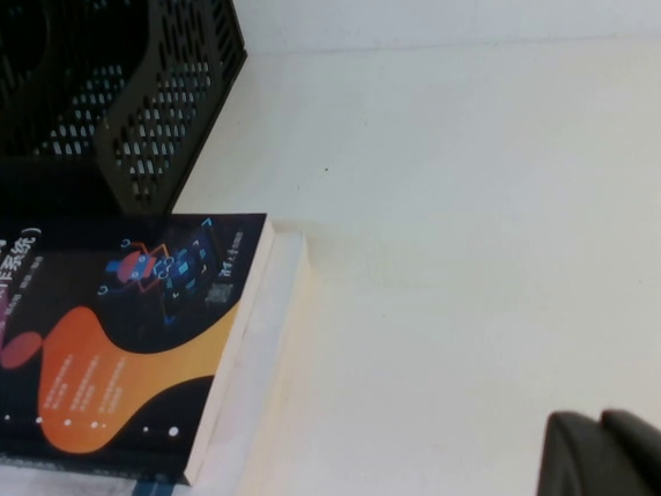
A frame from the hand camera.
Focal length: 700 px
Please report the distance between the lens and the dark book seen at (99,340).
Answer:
15.0 inches
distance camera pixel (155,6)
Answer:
19.4 inches
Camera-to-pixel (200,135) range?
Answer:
22.2 inches
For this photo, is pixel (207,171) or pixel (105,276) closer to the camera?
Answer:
pixel (105,276)
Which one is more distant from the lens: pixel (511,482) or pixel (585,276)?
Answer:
pixel (585,276)
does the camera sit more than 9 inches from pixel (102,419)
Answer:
yep
